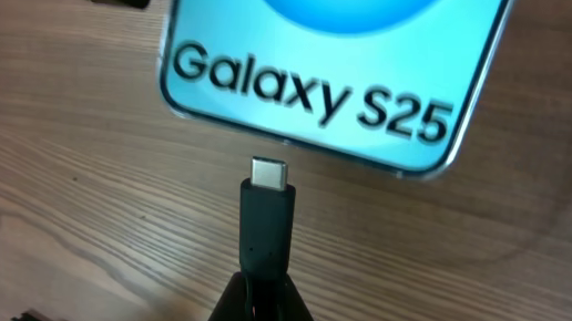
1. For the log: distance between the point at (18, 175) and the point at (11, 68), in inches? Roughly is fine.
5
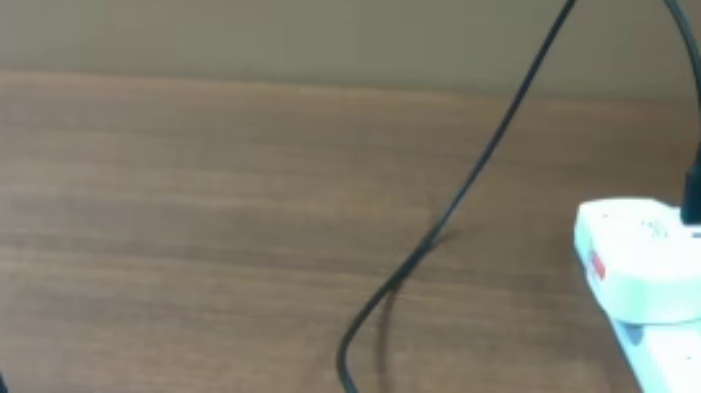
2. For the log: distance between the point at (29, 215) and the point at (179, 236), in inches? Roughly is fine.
4
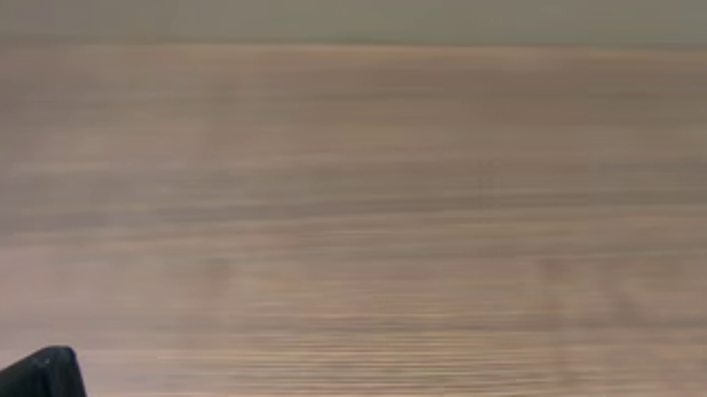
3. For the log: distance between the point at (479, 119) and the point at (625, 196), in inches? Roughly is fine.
5
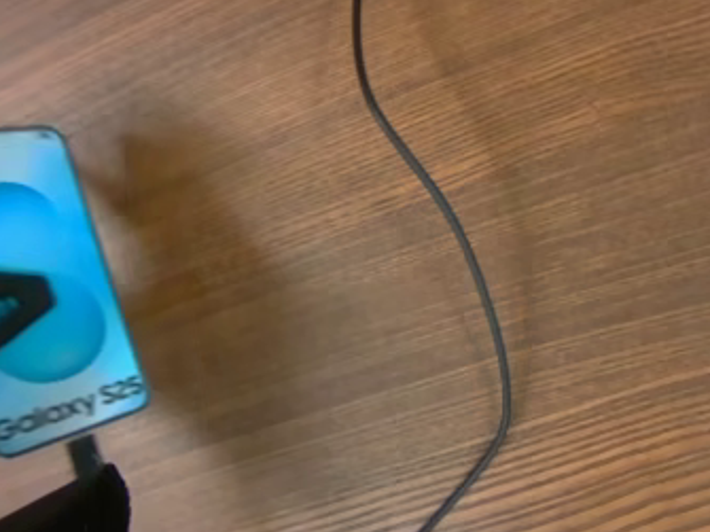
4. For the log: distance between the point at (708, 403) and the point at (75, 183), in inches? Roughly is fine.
12
